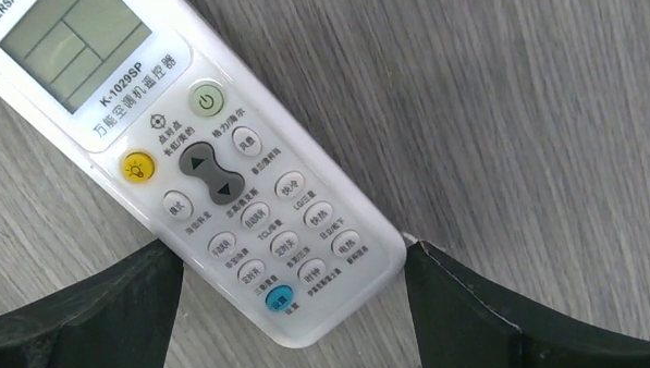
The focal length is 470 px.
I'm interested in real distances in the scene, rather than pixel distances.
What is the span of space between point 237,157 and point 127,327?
4.8 centimetres

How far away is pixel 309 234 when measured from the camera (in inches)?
5.09

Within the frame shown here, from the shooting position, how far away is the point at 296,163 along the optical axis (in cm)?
12.3

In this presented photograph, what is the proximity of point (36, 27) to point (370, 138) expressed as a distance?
0.093 m

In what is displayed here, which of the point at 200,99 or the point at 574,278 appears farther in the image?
the point at 574,278

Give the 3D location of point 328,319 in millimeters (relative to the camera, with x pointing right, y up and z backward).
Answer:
(1, -40, -138)

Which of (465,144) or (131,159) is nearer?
(131,159)

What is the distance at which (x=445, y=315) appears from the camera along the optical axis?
0.350 ft

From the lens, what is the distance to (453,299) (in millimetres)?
102

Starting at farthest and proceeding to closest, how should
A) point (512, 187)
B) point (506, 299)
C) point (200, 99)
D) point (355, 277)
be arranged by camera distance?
point (512, 187)
point (355, 277)
point (200, 99)
point (506, 299)

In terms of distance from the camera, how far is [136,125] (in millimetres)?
115

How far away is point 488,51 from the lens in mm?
142

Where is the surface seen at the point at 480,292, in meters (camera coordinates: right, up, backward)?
(0.032, -0.022, -0.097)

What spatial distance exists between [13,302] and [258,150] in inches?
4.04

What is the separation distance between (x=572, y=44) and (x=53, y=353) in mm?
153

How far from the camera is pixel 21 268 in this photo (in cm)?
14.6

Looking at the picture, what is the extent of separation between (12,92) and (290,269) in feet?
0.273

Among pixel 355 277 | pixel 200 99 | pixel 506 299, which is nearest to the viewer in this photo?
pixel 506 299

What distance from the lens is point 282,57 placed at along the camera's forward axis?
136mm

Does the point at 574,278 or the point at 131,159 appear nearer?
the point at 131,159

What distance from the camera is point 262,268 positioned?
0.130 meters

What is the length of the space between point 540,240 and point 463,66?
0.066 meters

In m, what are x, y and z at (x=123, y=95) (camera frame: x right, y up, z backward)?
(-0.049, 0.022, -0.112)
